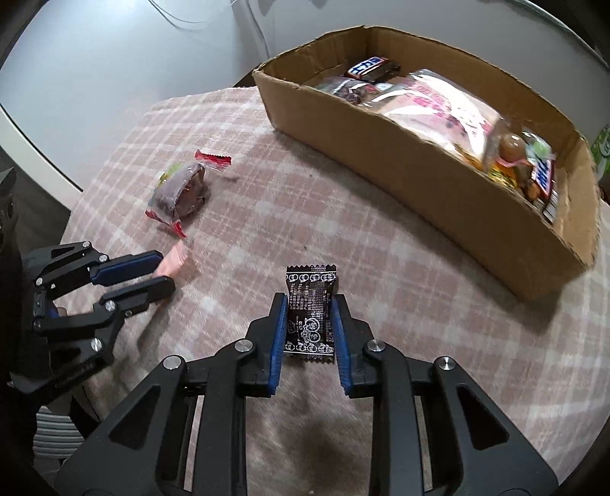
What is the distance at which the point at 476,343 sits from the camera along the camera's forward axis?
3.94 inches

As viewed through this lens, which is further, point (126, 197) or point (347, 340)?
point (126, 197)

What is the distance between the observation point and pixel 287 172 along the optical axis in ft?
0.58

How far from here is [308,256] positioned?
14.4 cm

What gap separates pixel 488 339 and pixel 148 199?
307 mm

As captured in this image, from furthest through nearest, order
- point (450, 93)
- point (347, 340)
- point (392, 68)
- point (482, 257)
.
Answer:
point (392, 68)
point (450, 93)
point (482, 257)
point (347, 340)

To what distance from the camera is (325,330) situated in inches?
4.55

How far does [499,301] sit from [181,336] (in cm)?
20.7

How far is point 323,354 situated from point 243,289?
0.209ft

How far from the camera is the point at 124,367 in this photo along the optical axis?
12.6cm

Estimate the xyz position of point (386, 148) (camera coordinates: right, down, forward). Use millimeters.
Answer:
(42, -48, 112)

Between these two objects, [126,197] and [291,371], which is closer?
[291,371]

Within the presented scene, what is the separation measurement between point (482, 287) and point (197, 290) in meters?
0.19

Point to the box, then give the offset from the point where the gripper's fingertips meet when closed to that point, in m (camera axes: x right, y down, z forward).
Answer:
(400, 160), offset (0.048, -0.078, -0.019)

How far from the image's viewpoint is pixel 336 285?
0.13m

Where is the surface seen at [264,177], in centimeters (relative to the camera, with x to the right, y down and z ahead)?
(-3.3, -4.9, 17.8)

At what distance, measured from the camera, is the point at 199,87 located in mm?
444

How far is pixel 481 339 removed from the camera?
10.0 centimetres
